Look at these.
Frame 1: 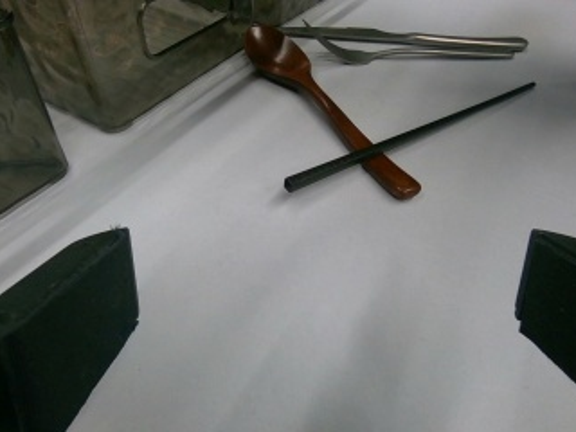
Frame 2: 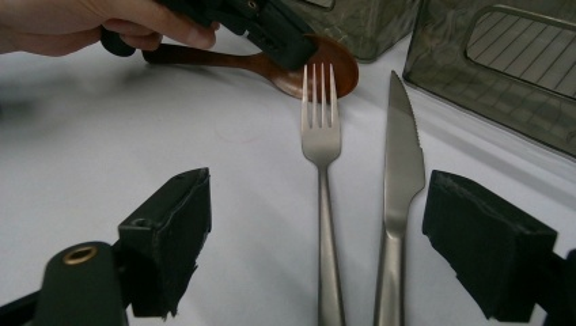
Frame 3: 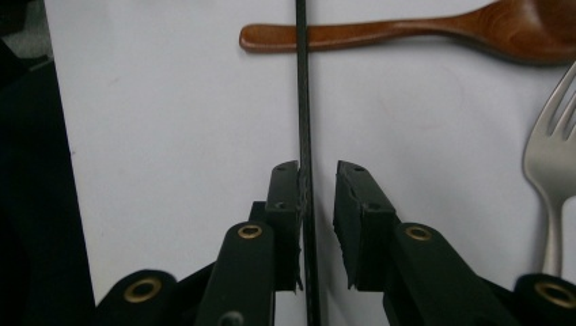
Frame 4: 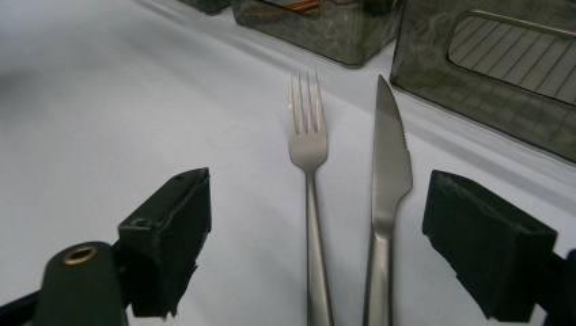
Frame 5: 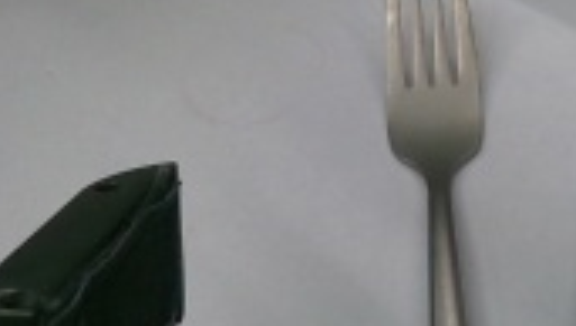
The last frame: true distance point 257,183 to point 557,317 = 7.6 cm.
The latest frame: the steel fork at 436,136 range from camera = 17.5 cm.
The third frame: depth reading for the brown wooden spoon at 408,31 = 14.3 cm.
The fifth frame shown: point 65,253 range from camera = 7.5 cm.
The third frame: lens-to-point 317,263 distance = 11.8 cm.
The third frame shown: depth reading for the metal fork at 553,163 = 12.1 cm.
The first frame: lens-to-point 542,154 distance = 24.2 cm.
